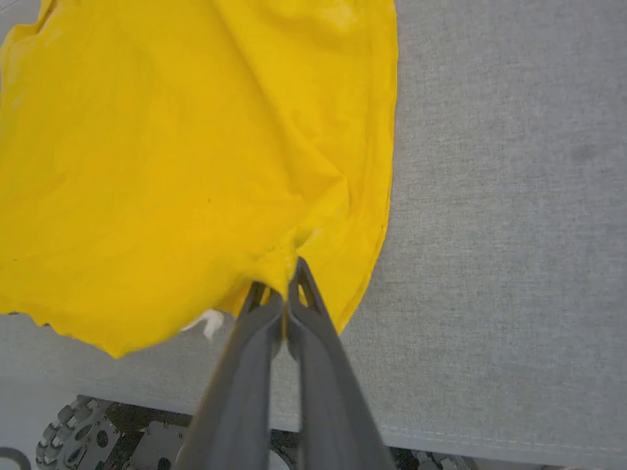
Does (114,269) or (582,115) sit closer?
(582,115)

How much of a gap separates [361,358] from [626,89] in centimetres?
19.2

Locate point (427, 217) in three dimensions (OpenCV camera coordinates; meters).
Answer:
(0.061, -0.009, 0.182)

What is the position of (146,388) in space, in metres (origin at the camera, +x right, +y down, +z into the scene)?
(-0.124, 0.116, 0.225)

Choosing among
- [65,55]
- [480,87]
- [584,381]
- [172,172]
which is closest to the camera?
[584,381]

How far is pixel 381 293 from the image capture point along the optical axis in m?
0.184

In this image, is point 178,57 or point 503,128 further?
point 178,57

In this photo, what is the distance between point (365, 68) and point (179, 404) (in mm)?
255

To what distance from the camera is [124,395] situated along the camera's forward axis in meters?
0.230

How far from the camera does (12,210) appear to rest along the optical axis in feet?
0.809

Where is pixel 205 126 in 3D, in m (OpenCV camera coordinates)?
(-0.076, -0.077, 0.220)

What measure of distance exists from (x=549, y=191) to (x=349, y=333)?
0.409ft

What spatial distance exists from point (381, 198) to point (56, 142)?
0.282m

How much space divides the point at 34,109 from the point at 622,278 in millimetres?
453

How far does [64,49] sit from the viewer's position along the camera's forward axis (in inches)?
10.86

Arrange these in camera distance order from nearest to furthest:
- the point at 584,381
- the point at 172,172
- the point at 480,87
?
1. the point at 584,381
2. the point at 480,87
3. the point at 172,172

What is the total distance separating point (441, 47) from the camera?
194mm

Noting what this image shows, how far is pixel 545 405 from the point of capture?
16.5cm

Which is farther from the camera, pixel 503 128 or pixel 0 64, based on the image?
pixel 0 64

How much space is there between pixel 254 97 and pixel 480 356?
0.201m

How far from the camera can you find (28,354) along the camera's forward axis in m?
0.258

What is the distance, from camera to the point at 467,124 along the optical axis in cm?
18.4

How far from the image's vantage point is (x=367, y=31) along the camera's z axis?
0.653ft
